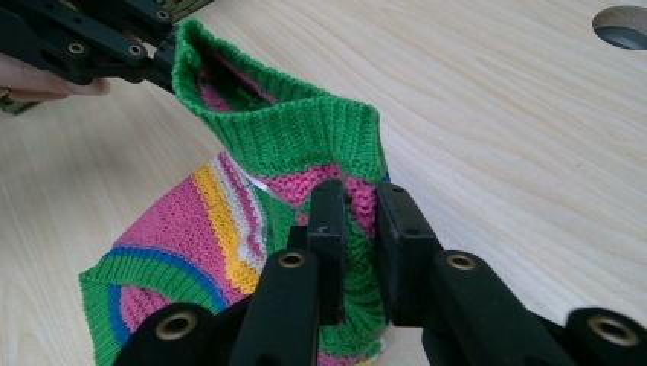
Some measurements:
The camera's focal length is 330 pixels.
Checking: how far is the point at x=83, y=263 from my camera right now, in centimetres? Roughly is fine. 22 cm
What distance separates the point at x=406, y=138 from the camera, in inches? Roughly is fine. 9 in
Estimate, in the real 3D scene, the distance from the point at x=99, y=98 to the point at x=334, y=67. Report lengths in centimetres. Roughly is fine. 21 cm
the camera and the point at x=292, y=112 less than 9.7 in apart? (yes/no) yes
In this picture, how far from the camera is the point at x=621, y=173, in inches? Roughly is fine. 7 in
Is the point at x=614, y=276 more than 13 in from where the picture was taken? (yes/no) no
